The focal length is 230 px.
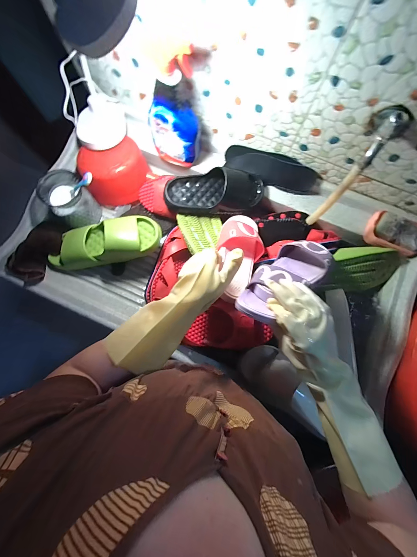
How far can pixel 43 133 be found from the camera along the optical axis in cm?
110.8

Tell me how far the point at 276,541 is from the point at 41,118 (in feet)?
5.044

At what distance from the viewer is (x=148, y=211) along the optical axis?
0.654 meters

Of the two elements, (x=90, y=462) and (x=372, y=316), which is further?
(x=372, y=316)

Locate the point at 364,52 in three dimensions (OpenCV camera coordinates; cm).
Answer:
(23.3, -33.5, 34.5)

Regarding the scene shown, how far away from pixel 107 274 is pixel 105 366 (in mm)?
339

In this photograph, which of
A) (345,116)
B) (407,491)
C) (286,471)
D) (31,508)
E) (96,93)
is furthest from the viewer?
(96,93)

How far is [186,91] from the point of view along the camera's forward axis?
519 mm

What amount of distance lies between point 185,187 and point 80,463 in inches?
21.20

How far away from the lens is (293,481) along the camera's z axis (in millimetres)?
228

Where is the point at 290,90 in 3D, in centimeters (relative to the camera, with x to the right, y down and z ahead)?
(15.4, -35.2, 43.5)

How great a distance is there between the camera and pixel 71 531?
0.431 ft

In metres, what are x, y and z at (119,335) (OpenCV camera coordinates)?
(-0.135, 0.086, 0.353)

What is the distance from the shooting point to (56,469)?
154 mm

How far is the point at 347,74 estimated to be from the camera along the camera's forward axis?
14.89 inches

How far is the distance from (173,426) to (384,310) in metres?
0.593

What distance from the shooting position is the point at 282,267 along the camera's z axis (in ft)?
1.469

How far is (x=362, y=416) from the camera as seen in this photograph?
0.318 m

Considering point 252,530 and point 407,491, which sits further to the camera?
point 407,491

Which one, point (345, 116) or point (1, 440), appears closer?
point (1, 440)

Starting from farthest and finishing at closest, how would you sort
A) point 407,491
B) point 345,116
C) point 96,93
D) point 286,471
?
point 96,93, point 345,116, point 407,491, point 286,471

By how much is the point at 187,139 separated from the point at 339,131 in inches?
12.92

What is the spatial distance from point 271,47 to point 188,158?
0.891 ft
